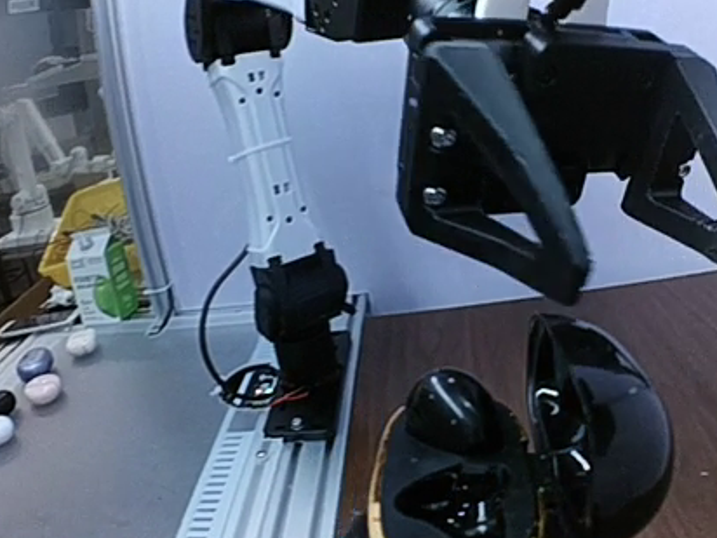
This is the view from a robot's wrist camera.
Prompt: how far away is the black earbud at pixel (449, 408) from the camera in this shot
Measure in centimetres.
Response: 8.7 centimetres.

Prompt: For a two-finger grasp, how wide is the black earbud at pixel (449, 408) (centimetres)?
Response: 1.4 centimetres.

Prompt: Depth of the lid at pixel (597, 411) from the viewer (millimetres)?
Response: 82 millimetres.

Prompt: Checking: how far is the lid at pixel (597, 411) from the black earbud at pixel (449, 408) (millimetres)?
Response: 22 millimetres.

